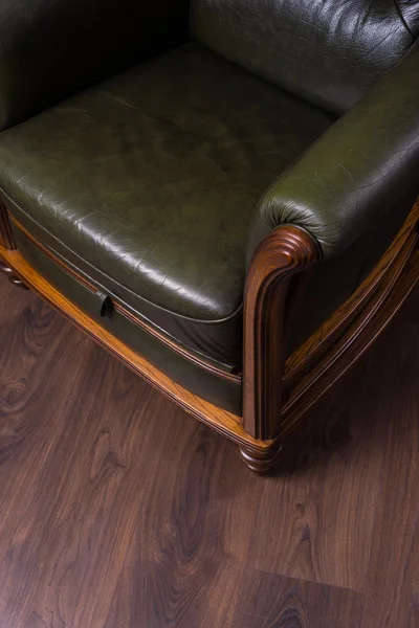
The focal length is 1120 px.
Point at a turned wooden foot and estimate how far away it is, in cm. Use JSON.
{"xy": [261, 458], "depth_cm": 211.8}
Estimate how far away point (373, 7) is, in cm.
206.6
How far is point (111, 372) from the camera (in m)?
2.344
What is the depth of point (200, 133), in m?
2.111
